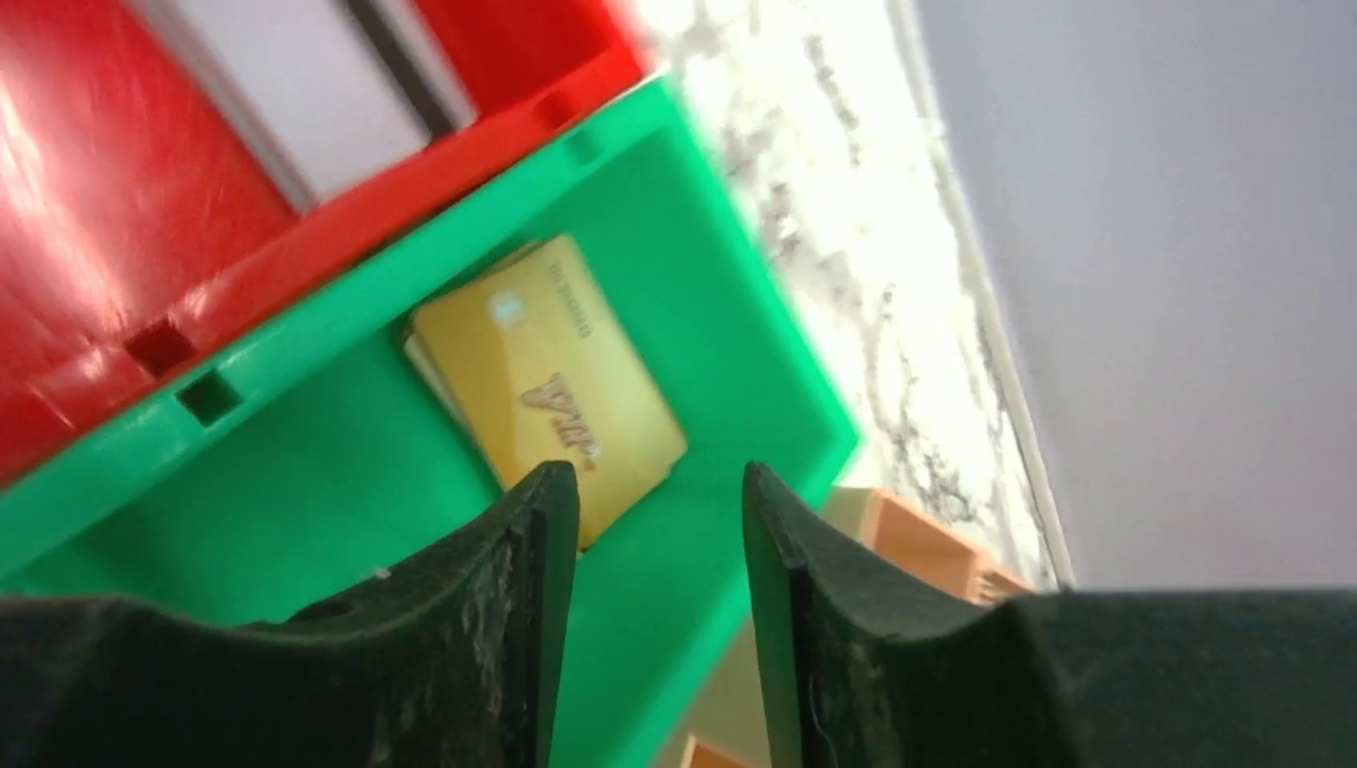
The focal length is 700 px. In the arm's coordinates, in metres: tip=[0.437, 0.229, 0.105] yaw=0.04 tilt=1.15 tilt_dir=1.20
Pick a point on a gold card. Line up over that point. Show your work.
Gold card: at (520, 351)
Going straight down, the gripper lands at: (482, 476)
Offset right in the image ≈ 0.006 m
Offset up in the image ≈ 0.038 m
Image right, in the arm's axes = (cos(yaw), sin(yaw)) = (cos(0.04), sin(0.04)) = (0.999, 0.040)
Image up, in the arm's axes = (-sin(yaw), cos(yaw)) = (-0.040, 0.999)
Move = offset right × image right + offset up × image up = 0.006 × (0.999, 0.040) + 0.038 × (-0.040, 0.999) = (0.004, 0.038) m
Target = tip + move = (0.437, 0.229) + (0.004, 0.038) = (0.441, 0.267) m
Distance to move = √(0.004² + 0.038²) = 0.038 m
Lined up already (within 0.02 m)? 0.038 ≥ 0.02, so no
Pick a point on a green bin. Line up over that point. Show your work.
Green bin: at (295, 468)
Going straight down, the gripper lands at: (482, 476)
Offset right in the image ≈ -0.052 m
Offset up in the image ≈ 0.002 m
Image right, in the arm's axes = (cos(yaw), sin(yaw)) = (cos(0.04), sin(0.04)) = (0.999, 0.040)
Image up, in the arm's axes = (-sin(yaw), cos(yaw)) = (-0.040, 0.999)
Move = offset right × image right + offset up × image up = -0.052 × (0.999, 0.040) + 0.002 × (-0.040, 0.999) = (-0.052, 0.000) m
Target = tip + move = (0.437, 0.229) + (-0.052, 0.000) = (0.385, 0.229) m
Distance to move = √((-0.052)² + 0.000²) = 0.052 m
Lined up already (within 0.02 m)? 0.052 ≥ 0.02, so no
